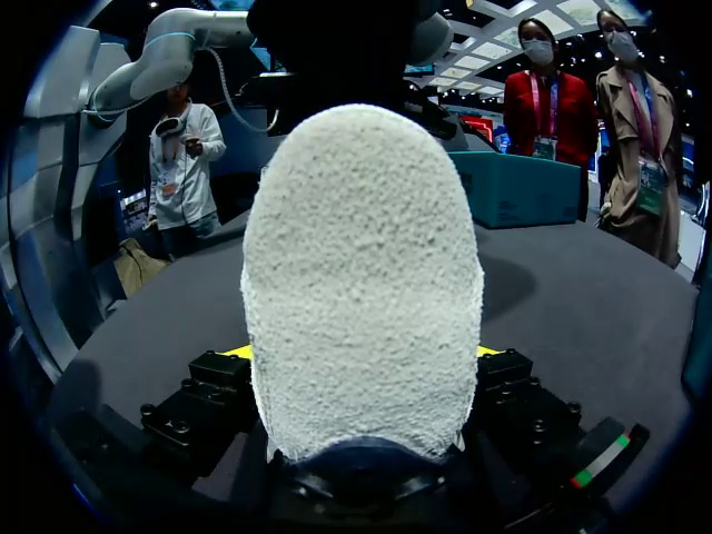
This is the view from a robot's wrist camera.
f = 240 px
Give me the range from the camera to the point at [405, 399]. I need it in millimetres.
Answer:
About 51 mm.
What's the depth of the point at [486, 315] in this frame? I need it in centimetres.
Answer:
About 17.7 cm.
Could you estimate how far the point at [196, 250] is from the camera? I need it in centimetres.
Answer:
About 40.4 cm.
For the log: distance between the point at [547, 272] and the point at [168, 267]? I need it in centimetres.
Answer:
About 59.7 cm.
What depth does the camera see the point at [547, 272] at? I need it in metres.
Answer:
About 0.225 m.
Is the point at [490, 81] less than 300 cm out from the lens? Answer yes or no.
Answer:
No.
